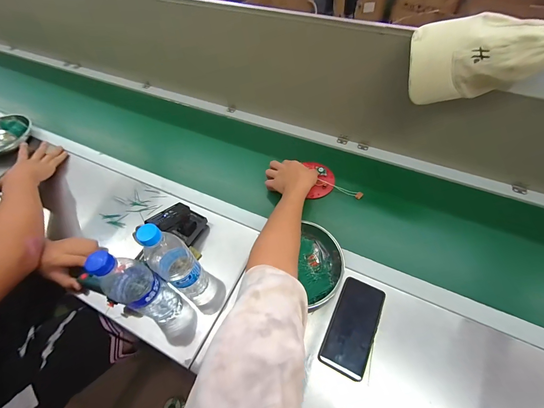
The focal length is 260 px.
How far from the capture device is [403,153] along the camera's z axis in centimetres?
88.1

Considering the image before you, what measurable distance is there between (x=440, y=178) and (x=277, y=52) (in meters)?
0.746

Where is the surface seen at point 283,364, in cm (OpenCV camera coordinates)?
(1.0, 13.8, 22.5)

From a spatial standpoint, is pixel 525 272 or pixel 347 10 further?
pixel 347 10

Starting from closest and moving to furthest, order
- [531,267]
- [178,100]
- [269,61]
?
[531,267] → [178,100] → [269,61]

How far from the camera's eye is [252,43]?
1077 millimetres

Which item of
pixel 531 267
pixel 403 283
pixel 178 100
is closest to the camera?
pixel 403 283

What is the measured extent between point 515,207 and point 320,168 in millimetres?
489

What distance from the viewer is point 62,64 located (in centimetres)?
115.1

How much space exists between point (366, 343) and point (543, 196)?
0.562 meters

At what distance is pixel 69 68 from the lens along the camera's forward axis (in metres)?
1.102

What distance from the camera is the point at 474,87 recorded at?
0.510 meters

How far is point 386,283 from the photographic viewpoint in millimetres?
538

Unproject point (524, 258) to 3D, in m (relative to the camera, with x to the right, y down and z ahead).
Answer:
(0.670, 0.145, 0.690)

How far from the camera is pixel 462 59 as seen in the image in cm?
48.1

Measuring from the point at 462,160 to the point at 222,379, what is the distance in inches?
35.31

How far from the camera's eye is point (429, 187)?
0.737 m

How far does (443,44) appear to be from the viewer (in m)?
0.485

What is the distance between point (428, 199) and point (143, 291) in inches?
29.94

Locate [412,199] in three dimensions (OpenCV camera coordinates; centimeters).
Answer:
(42.3, -1.3, 78.1)

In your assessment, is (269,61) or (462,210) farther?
(269,61)

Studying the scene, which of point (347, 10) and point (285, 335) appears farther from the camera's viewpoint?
point (347, 10)

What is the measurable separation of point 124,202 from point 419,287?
0.724m
